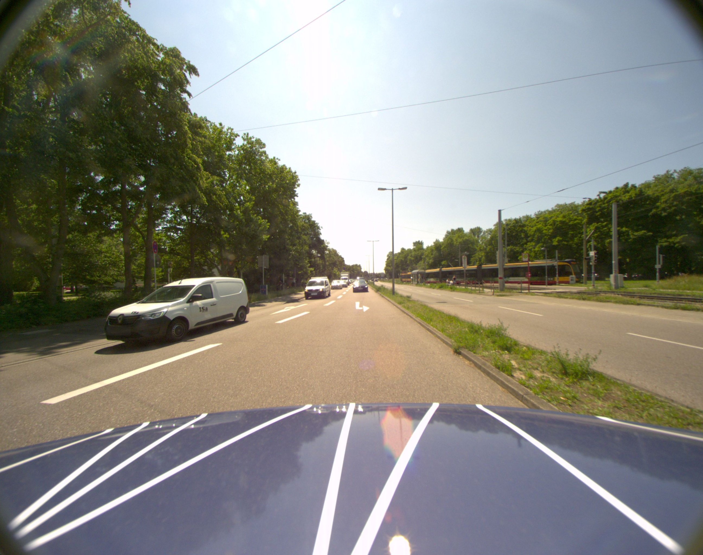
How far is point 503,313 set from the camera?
1098 cm

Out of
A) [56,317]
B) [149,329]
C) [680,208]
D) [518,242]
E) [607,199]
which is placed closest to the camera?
[149,329]

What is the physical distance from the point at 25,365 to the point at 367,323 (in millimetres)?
8640

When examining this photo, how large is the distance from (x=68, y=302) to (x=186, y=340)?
26.6 ft

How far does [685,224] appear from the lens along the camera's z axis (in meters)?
34.5

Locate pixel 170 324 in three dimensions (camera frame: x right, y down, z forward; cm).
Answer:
(-481, 117, 652)

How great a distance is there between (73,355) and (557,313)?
54.7 feet

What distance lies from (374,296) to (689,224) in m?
57.3

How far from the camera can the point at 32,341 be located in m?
7.51

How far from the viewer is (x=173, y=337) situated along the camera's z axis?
6.54m

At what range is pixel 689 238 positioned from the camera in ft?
117

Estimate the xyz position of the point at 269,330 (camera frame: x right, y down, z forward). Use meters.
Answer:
(-2.83, 1.72, 8.45)

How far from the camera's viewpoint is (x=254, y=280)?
29.9 metres

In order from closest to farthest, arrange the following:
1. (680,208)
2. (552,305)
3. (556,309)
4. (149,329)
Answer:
1. (149,329)
2. (556,309)
3. (552,305)
4. (680,208)

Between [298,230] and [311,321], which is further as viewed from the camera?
[298,230]

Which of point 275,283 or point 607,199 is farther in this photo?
point 607,199

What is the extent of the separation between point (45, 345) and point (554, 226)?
67178mm

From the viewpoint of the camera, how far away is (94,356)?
242 inches

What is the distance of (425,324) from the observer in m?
8.02

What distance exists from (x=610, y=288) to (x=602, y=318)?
16.5 meters

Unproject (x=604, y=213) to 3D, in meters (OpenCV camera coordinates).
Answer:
(43.88, -11.67, 43.04)

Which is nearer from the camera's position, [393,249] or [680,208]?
[393,249]

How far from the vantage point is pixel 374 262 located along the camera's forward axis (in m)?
46.9
